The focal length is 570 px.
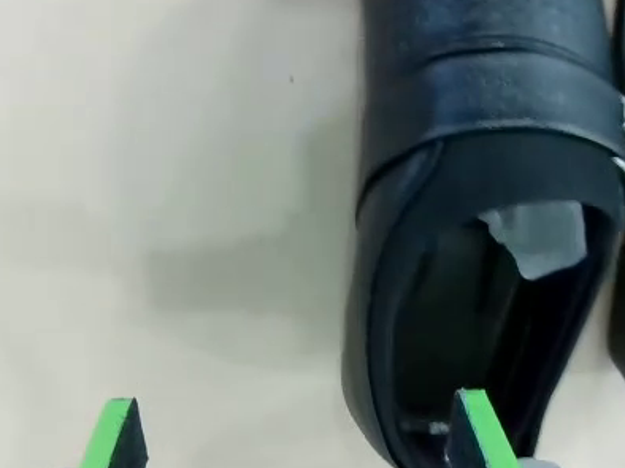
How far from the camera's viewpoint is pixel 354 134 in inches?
8.46

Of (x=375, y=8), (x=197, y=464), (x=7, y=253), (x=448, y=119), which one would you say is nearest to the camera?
(x=448, y=119)

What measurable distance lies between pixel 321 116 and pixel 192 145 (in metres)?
0.05

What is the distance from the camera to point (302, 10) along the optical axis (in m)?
0.20

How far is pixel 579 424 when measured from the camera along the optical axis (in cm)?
27.7

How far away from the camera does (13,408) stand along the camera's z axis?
246 millimetres

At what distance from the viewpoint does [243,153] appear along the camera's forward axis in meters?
0.21

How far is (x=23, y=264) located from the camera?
22.2 centimetres

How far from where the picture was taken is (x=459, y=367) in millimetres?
208

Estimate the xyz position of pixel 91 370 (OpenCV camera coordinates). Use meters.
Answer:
(-0.099, 0.061, 0.241)

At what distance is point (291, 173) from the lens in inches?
8.59

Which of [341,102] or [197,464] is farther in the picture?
[197,464]

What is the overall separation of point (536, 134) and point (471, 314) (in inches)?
3.75

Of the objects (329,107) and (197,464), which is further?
(197,464)

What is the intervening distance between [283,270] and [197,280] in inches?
1.38

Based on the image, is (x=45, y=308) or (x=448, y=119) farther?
(x=45, y=308)

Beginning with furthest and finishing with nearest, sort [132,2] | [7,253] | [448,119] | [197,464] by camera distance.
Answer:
[197,464] → [7,253] → [132,2] → [448,119]

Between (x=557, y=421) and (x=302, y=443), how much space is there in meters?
0.13

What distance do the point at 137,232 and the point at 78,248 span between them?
0.087 ft

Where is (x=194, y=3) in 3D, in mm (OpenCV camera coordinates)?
(-42, -83, 193)

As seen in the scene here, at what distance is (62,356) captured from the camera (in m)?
0.24

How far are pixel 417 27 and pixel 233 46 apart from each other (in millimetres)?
78

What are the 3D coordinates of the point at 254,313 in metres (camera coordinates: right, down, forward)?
(-0.024, 0.033, 0.237)
